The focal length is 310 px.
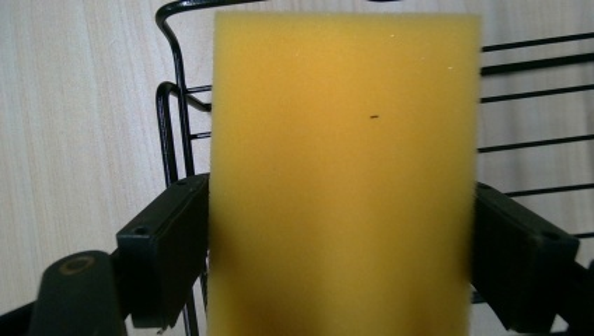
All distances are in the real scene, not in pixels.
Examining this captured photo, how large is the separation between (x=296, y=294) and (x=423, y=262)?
28mm

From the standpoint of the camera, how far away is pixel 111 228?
0.151m

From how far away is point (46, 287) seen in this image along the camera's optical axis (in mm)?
54

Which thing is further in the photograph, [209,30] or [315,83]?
[209,30]

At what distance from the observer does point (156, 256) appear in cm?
6.1

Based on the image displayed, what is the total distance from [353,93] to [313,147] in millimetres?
20

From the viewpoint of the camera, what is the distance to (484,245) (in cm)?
7.5

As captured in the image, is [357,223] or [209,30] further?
[209,30]

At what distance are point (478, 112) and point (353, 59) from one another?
10.7 cm

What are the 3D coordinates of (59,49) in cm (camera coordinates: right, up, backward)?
(-11.7, 5.9, -14.9)

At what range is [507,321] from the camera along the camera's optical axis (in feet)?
0.224

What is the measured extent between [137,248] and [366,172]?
49 millimetres

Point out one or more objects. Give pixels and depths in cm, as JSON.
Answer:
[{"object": "yellow sponge", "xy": [343, 168], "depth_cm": 6.3}]

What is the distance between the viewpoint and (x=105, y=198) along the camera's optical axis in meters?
0.150

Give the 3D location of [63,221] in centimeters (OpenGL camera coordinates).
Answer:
(-11.7, -2.7, -15.2)

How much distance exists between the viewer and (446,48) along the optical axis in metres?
0.064

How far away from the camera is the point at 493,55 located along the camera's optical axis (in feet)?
0.464
